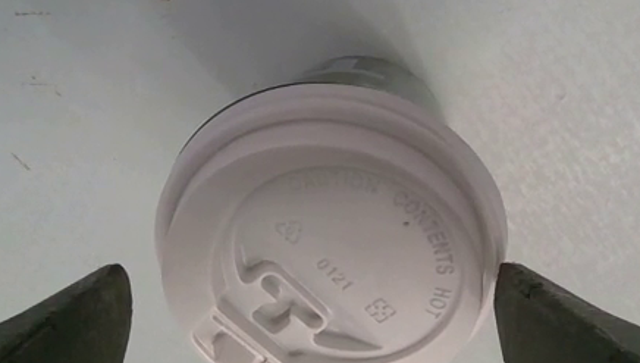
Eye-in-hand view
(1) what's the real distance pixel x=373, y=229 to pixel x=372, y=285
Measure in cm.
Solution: That's roughly 1.6 cm.
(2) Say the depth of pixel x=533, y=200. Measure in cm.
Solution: Estimated at 24.8 cm.
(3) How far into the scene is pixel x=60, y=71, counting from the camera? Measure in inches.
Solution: Around 10.2 in.
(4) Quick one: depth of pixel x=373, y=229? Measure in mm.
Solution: Roughly 145 mm from the viewpoint.
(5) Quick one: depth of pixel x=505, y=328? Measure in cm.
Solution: Estimated at 13.9 cm.
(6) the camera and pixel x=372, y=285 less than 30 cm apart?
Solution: yes
